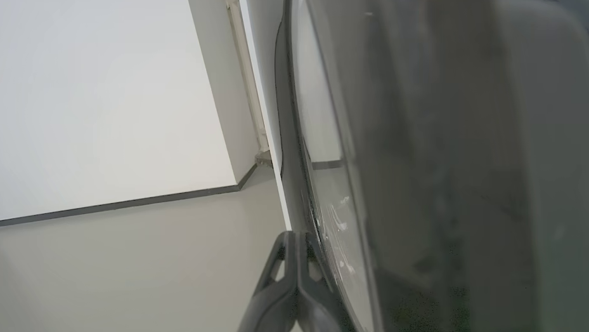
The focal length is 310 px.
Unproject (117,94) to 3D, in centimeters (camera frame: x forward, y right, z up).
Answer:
(147.9, -84.5, 34.2)

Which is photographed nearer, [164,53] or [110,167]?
[164,53]

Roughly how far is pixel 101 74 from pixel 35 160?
65.6 centimetres

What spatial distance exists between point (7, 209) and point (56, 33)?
1.086 m

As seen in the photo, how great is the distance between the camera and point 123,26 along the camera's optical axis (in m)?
1.371

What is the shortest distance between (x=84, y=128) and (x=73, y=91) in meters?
0.183

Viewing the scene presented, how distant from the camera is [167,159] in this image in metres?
1.562

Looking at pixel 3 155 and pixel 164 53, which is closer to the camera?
pixel 164 53

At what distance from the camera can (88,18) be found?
1377 millimetres

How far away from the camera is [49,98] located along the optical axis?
1.518 m

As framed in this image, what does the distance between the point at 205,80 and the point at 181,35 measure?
0.677ft

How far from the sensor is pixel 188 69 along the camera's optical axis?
1.429 m

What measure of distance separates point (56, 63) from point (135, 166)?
595 millimetres

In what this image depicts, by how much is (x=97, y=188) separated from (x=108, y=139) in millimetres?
297

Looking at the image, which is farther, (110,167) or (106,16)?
(110,167)

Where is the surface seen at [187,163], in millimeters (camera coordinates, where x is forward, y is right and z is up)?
(1562, -541, 10)

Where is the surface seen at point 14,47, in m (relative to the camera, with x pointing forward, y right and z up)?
(1.441, -1.342, 0.569)

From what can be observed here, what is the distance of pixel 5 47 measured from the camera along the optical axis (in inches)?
56.71

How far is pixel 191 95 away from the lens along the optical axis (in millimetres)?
1467

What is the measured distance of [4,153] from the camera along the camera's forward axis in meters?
1.619

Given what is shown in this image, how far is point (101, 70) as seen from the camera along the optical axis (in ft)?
4.742
